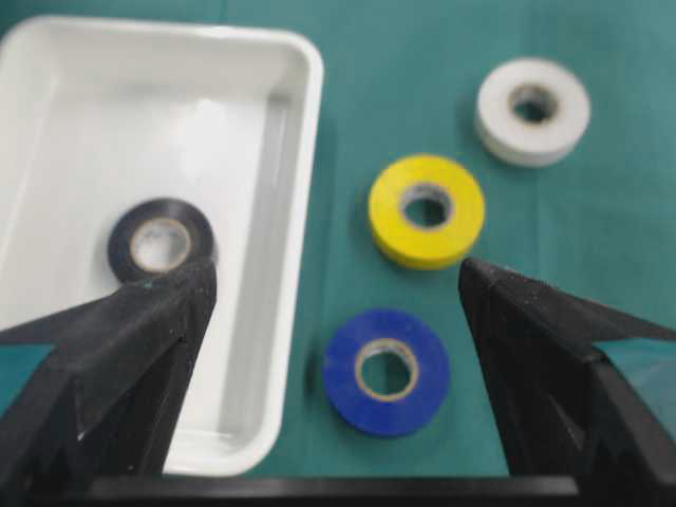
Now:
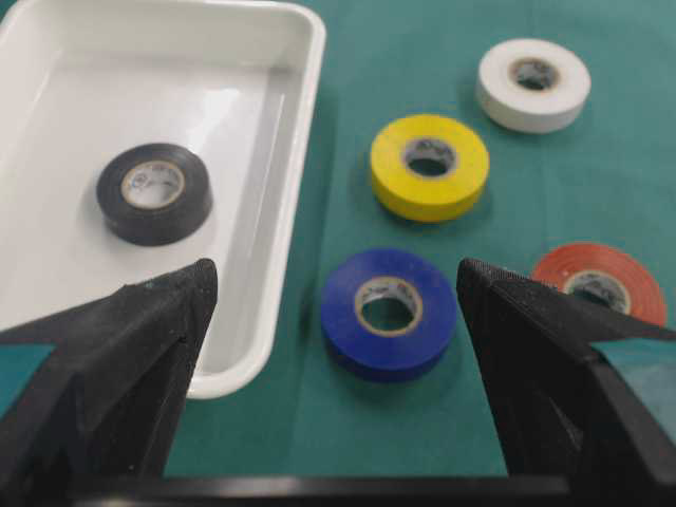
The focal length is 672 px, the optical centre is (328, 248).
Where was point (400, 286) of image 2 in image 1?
[398, 349]
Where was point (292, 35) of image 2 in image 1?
[289, 67]
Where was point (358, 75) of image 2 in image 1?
[357, 101]
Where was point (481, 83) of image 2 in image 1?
[479, 115]
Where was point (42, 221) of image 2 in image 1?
[56, 278]
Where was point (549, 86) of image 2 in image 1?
[548, 116]
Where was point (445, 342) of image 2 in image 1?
[439, 407]
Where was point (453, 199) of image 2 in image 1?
[450, 252]
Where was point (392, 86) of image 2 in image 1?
[391, 114]
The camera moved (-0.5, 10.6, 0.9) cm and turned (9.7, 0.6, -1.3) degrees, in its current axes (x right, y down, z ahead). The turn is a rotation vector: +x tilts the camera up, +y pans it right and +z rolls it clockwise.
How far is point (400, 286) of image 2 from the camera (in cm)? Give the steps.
Match in image 1: (398, 349)
Lens distortion: small
Corrected for the turn = (398, 349) rotated by (-9.7, -0.6, 1.3) degrees = (390, 471)
Disparity in y = 471 - 286 = 185 px
Pixels from centre = 471 - 248 = 223 px
Depth = (focal length * move down - pixels from centre * move ahead) / disparity = (672 * 10.6 - 223 * 0.9) / 185 = (7123.2 - 200.7) / 185 = 6922.5 / 185 = 37.4 cm
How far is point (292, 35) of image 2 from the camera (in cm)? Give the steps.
Match in image 1: (289, 67)
Lens distortion: small
Corrected for the turn = (289, 67) rotated by (-9.7, -0.6, 1.3) degrees = (286, 184)
Disparity in y = 184 - 35 = 149 px
Pixels from centre = 184 - 248 = -64 px
Depth = (focal length * move down - pixels from centre * move ahead) / disparity = (672 * 10.6 - (-64) * 0.9) / 149 = (7123.2 - (-57.6)) / 149 = 7180.8 / 149 = 48.2 cm
